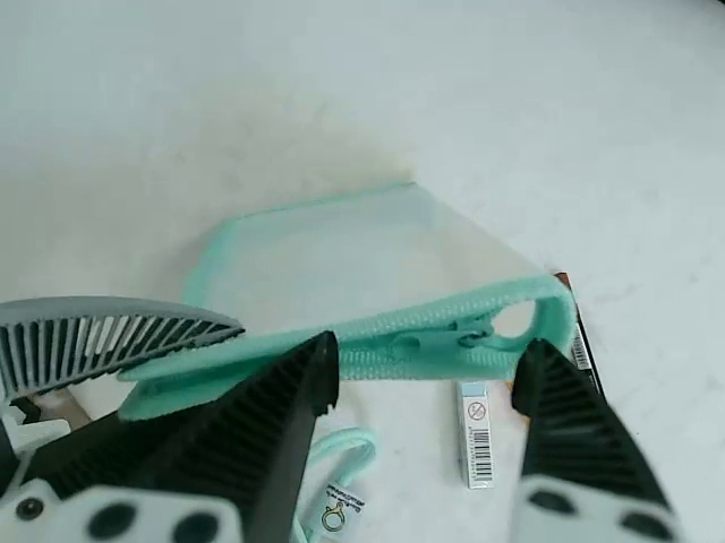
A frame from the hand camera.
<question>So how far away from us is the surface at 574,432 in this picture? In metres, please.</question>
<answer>0.094 metres</answer>
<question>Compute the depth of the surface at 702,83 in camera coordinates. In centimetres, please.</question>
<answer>34.7 centimetres</answer>
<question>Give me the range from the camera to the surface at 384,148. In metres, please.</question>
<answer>0.337 metres</answer>
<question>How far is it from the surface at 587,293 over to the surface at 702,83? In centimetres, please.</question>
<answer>16.9 centimetres</answer>
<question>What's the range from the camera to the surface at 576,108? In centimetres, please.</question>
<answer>34.3 centimetres</answer>
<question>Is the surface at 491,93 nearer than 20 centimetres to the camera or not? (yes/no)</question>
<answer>No</answer>
